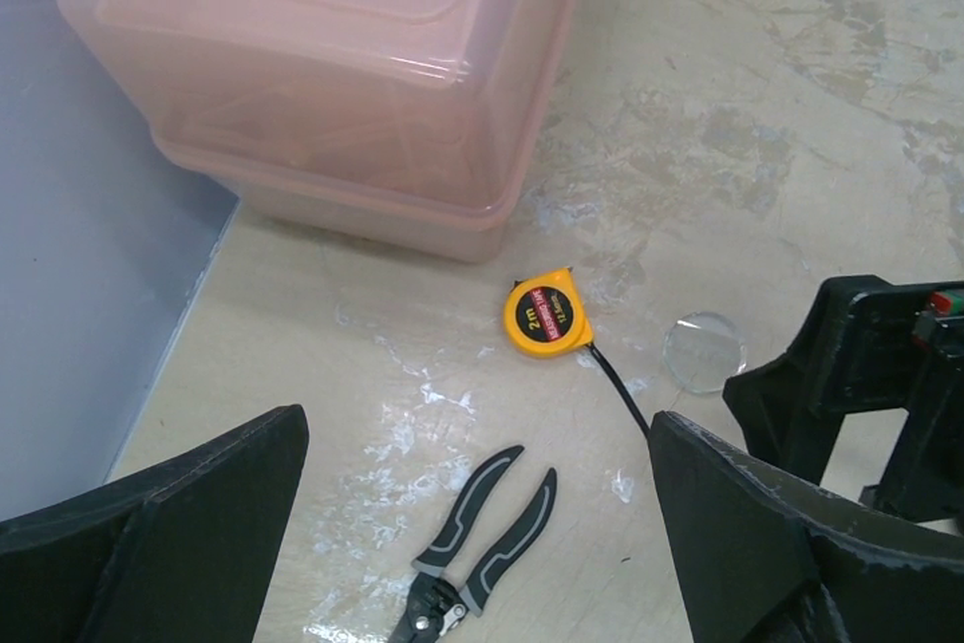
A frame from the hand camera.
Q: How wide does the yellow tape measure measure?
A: About 0.055 metres.
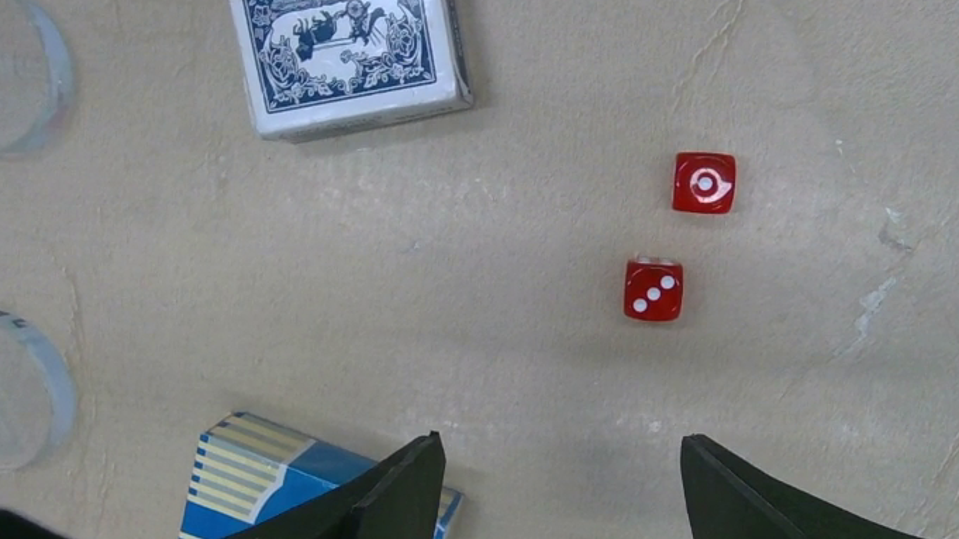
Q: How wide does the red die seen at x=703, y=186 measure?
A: About 0.017 metres.
